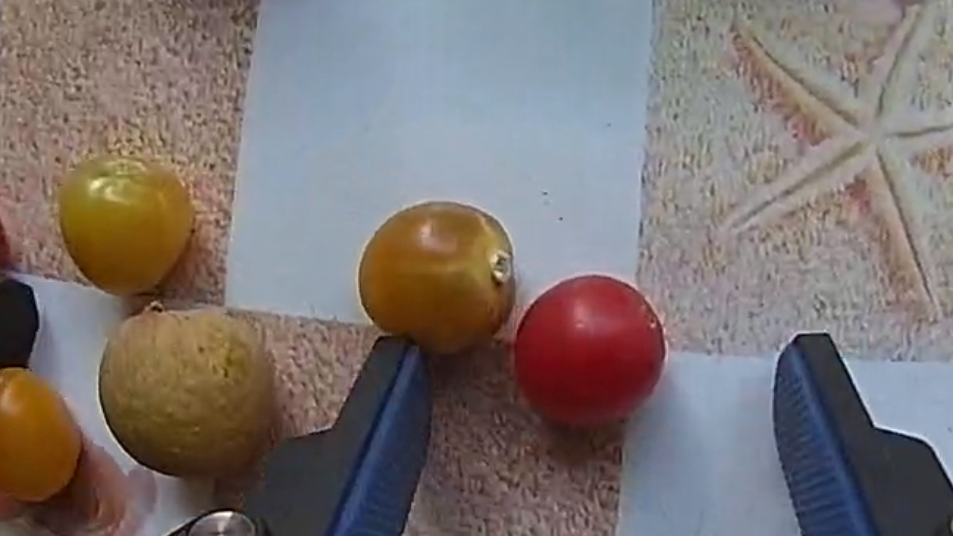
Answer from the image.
Taking depth into account, the table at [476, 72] and the orange-yellow tomato at [435, 278] are 35 mm apart.
For the orange-yellow tomato, the width is 22 mm.
Comparing the table and the orange-yellow tomato, the more distant object is the table.
